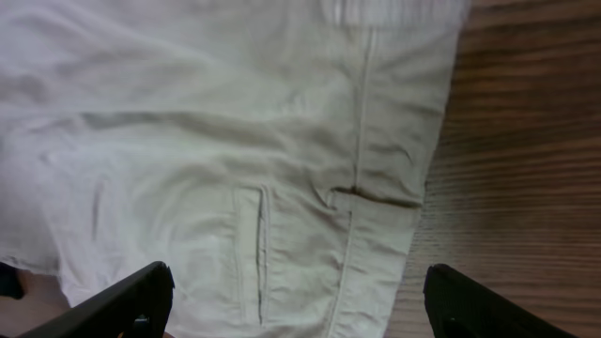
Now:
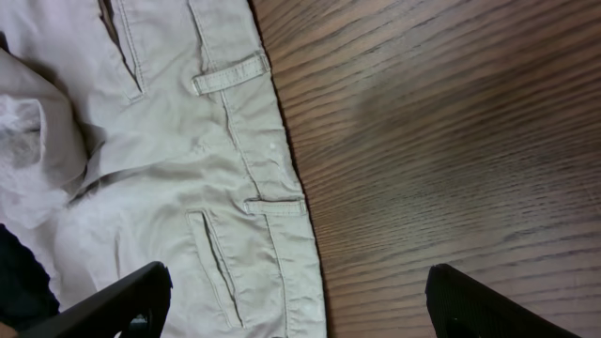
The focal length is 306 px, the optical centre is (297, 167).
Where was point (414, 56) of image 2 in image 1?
out of view
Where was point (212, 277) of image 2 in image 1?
[244, 268]
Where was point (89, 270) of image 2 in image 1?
[45, 213]
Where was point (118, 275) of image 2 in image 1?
[91, 229]
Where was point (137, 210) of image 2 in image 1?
[147, 161]
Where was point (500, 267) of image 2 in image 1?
out of view
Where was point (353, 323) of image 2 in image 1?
out of view
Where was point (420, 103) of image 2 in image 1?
out of view
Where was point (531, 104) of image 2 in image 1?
out of view
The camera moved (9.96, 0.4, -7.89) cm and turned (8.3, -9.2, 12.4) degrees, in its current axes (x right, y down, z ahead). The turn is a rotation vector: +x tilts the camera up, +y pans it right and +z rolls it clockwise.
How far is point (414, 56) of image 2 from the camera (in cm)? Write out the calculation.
In image 1: out of view, so can't triangulate
Depth ≈ 16.8 cm
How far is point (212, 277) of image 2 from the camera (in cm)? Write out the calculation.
In image 1: (244, 268)
Lens distortion: small
Corrected for the turn = (244, 268) rotated by (-8.3, 9.2, -12.4) degrees = (321, 323)
Parallax in x = 321 - 212 = 109 px
Pixels from centre = 321 - 297 = 24 px
Depth = (focal length · move right - pixels from centre · move ahead) / parallax = (306 · 9.96 - 24 · (-7.89)) / 109 = (3047.76 - (-189.36)) / 109 = 3237.12 / 109 = 29.7 cm
